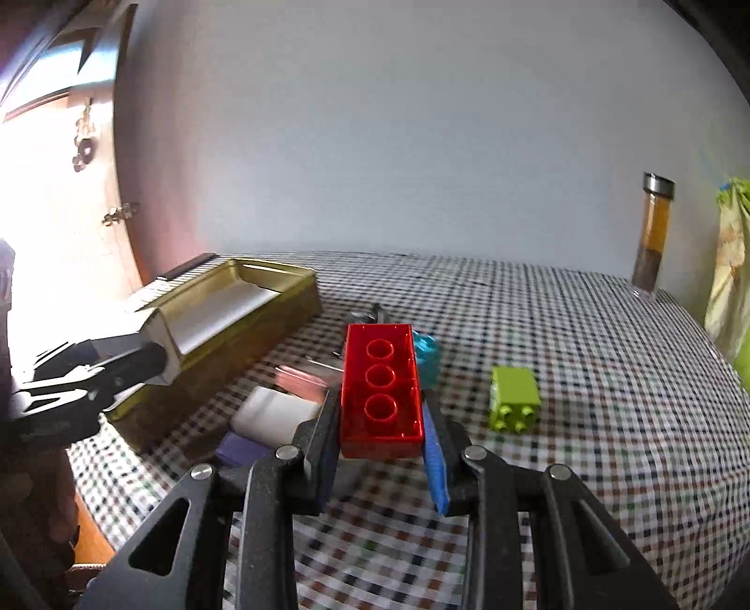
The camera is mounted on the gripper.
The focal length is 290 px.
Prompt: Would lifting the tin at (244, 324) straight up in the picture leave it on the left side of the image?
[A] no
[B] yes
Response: [B] yes

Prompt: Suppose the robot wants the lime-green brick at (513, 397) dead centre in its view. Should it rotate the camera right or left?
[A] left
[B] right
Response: [B] right

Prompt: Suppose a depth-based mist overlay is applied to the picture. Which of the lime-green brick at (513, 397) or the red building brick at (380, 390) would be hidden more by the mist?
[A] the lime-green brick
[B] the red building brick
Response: [A] the lime-green brick

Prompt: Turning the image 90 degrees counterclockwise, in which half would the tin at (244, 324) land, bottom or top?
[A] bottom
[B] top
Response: [A] bottom

